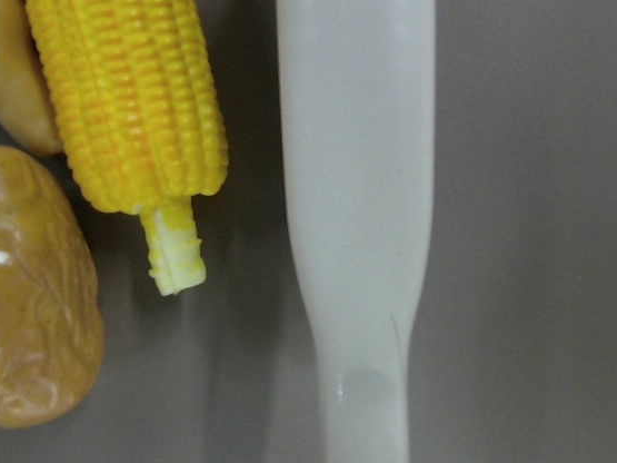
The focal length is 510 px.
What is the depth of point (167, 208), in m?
0.173
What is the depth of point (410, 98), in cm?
11.4
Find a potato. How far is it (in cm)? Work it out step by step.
Position in the image: (31, 332)
Opposite edges: (31, 158), (31, 424)
Size in the image = 424 - 158 = 266 px
Actual size ≈ 8.8 cm
Distance = focal length * actual size / size in the image = 510 * 8.8 / 266 = 16.9 cm
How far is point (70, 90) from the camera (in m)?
0.159
